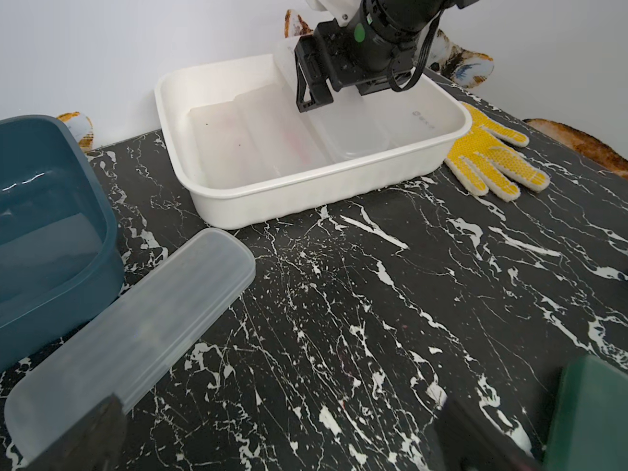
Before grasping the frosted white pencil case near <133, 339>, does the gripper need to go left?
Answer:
yes
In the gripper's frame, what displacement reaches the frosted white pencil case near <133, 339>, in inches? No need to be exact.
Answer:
5in to the left, then 4in down, then 6in forward
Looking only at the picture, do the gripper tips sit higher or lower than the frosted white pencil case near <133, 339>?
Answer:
lower
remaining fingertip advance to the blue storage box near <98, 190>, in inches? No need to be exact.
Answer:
9in
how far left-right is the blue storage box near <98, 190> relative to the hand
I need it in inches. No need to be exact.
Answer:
7in to the left
